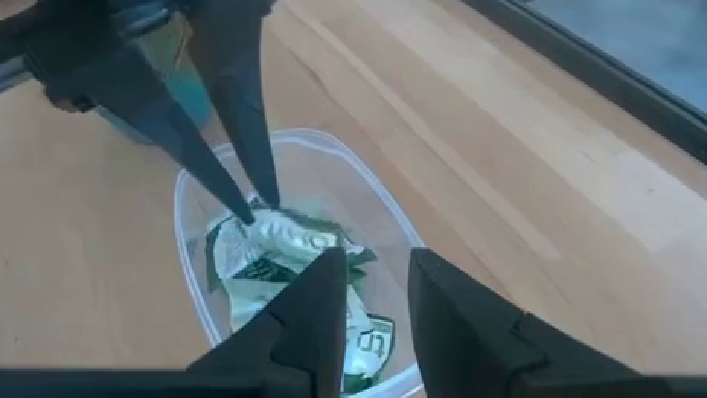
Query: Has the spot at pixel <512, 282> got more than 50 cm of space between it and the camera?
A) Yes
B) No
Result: B) No
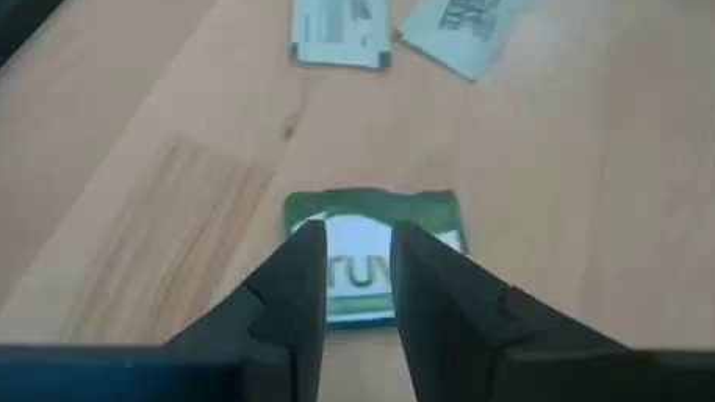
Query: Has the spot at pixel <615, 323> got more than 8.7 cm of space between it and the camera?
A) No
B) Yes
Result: B) Yes
